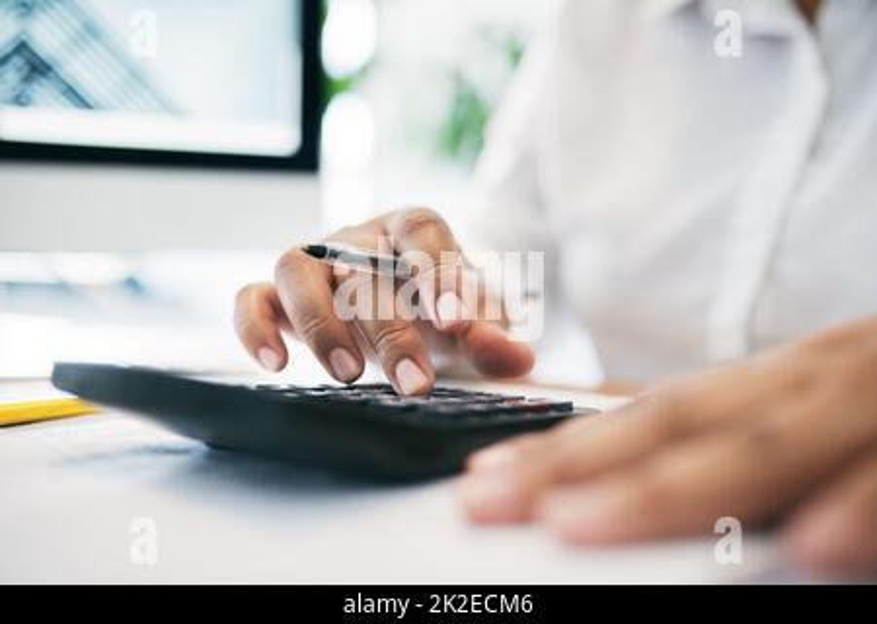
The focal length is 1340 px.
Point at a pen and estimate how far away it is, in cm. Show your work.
Position in the image: (359, 260)
Edges: (301, 248), (412, 272)
Size in the image = √((412 - 301)² + (272 - 248)²) = 114 px
Real size ≈ 4.4 cm
Depth = focal length × real size / size in the image = 1340 × 4.4 / 114 = 51.7 cm
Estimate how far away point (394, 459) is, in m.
0.39
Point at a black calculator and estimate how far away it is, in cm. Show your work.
Position in the image: (322, 418)
Edges: (53, 383), (595, 410)
Size in the image = √((595 - 53)² + (410 - 383)²) = 543 px
Real size ≈ 16.1 cm
Depth = focal length × real size / size in the image = 1340 × 16.1 / 543 = 39.7 cm
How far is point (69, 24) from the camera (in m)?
0.69
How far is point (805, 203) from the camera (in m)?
0.73
